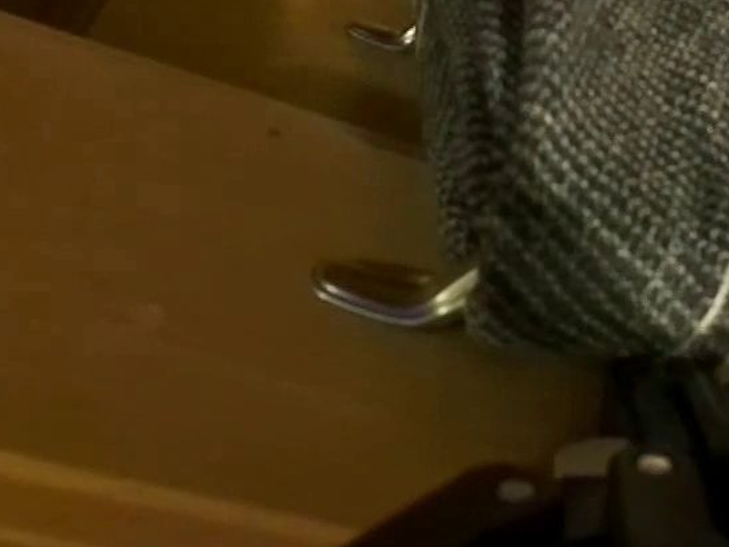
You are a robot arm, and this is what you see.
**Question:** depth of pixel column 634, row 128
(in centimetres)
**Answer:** Roughly 15.5 cm from the viewpoint.

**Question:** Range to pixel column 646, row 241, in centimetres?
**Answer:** 14.7 cm.

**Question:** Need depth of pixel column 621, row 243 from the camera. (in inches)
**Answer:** 5.8 in or so.

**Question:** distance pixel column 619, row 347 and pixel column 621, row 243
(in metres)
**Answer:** Close to 0.018 m.

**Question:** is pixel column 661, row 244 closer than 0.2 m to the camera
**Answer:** yes

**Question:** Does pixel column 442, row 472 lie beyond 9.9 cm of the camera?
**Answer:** yes

